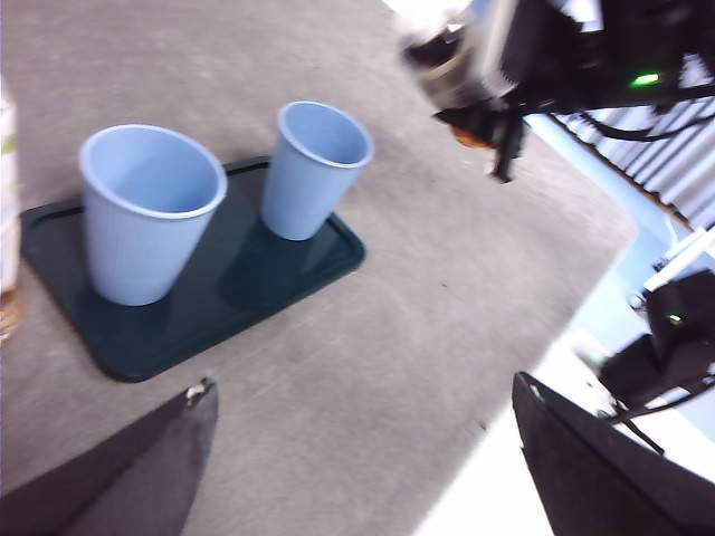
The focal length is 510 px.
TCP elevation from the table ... 23.8cm
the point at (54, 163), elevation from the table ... 0.0cm
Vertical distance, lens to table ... 33.7cm
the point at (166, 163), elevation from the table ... 9.0cm
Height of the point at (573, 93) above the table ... 23.8cm
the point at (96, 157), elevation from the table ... 10.3cm
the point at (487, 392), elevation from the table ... 0.0cm
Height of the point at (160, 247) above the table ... 8.0cm
